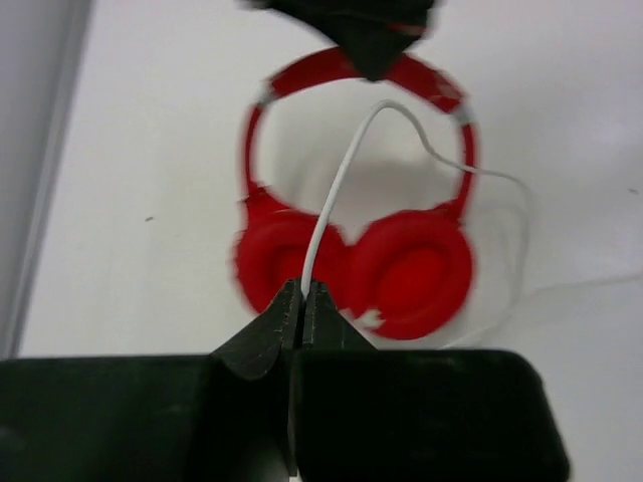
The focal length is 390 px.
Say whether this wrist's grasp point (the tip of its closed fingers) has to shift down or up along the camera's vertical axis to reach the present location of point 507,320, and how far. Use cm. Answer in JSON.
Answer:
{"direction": "down", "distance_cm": 4.6}

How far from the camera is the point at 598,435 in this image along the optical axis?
0.289 metres

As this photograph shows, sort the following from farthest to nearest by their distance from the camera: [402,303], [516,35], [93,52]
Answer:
[93,52], [516,35], [402,303]

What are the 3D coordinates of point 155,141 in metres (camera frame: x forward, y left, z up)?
(0.433, 0.188, 0.111)

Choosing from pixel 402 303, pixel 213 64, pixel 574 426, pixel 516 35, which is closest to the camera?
pixel 402 303

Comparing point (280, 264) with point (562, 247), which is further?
point (562, 247)

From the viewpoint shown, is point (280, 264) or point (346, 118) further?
point (346, 118)

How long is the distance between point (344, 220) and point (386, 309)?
0.463ft

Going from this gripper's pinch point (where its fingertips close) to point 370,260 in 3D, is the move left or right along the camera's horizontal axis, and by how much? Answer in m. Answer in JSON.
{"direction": "right", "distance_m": 0.034}

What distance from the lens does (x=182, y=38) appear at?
17.78 inches

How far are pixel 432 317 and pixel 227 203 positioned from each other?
245mm

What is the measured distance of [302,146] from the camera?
0.389m

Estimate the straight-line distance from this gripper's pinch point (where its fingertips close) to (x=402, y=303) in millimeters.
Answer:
107

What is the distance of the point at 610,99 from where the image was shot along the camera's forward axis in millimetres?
328

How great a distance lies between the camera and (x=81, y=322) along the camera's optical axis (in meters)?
0.413

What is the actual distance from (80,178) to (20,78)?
0.476ft

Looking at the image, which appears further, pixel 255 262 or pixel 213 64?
pixel 213 64

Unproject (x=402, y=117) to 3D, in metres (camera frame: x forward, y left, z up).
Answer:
(0.369, -0.072, 0.116)

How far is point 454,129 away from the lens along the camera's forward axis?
13.95 inches

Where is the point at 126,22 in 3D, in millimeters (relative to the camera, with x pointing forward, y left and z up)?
(476, 243, 267)

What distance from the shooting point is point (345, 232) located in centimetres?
36.4

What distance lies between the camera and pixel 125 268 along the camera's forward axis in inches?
16.25

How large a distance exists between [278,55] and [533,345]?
0.368 meters

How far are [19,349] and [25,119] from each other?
268 millimetres

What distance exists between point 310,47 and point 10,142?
1.201 ft

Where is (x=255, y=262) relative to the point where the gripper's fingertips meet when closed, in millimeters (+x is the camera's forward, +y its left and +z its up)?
(100, 37, 5)

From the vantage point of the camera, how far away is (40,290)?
0.432m
